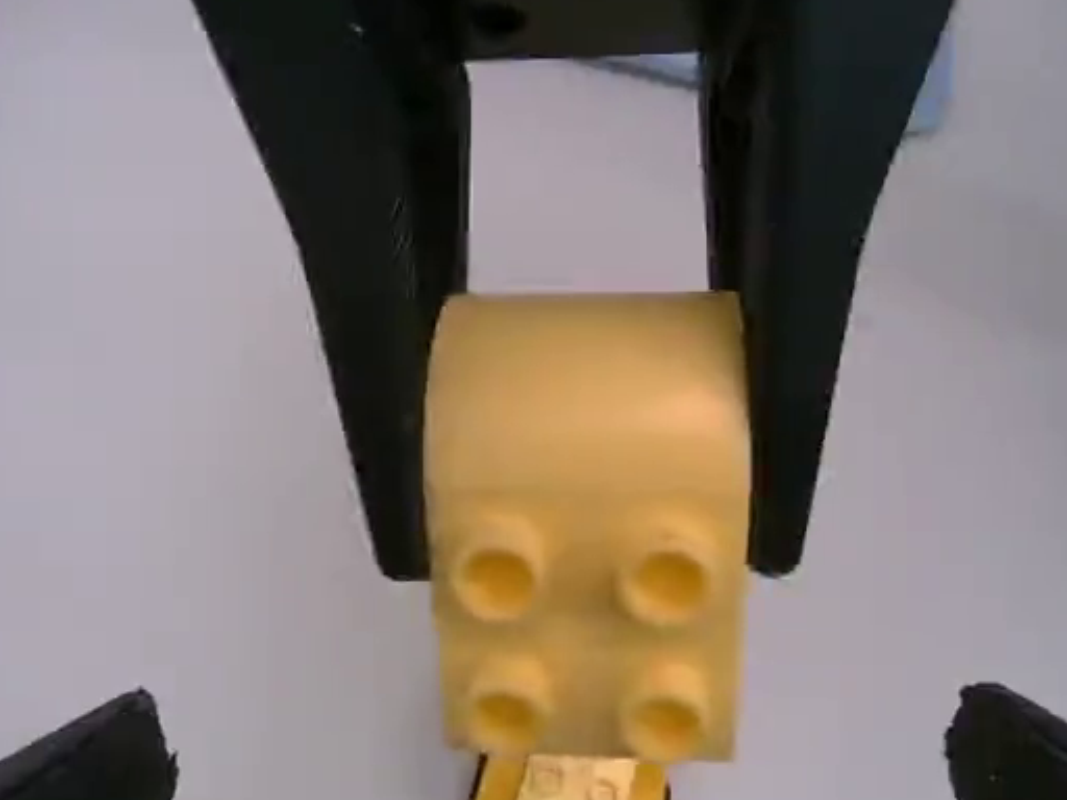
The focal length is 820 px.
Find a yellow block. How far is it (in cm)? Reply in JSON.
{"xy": [586, 419], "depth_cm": 7.6}
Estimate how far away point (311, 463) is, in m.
0.325
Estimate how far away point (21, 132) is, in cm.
39.8
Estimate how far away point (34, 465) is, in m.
0.314
